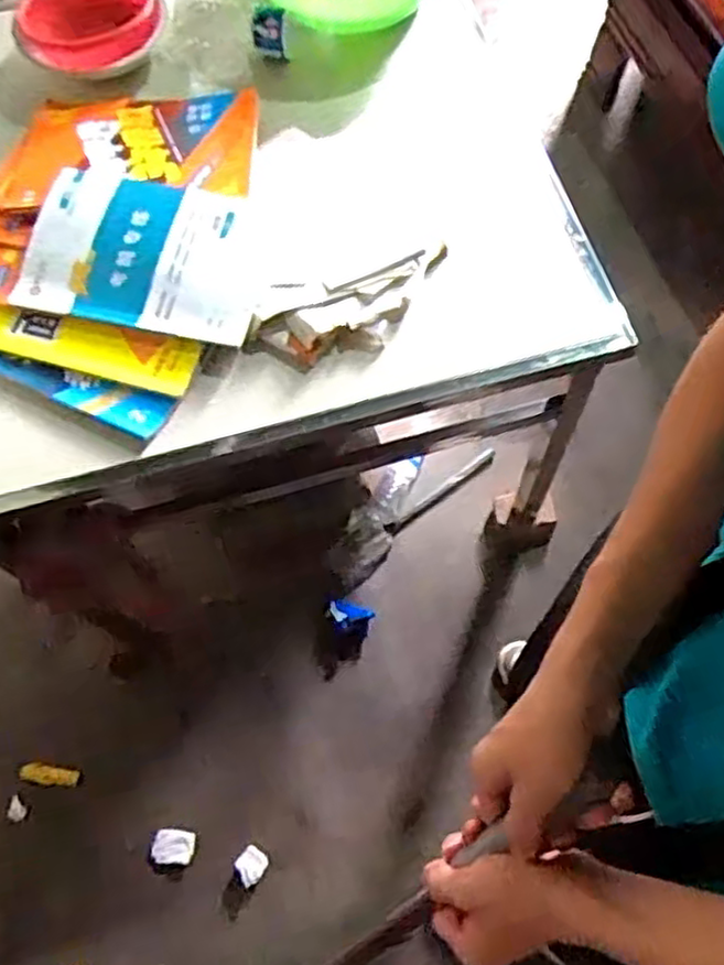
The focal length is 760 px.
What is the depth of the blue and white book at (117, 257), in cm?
88.7
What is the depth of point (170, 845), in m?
1.207
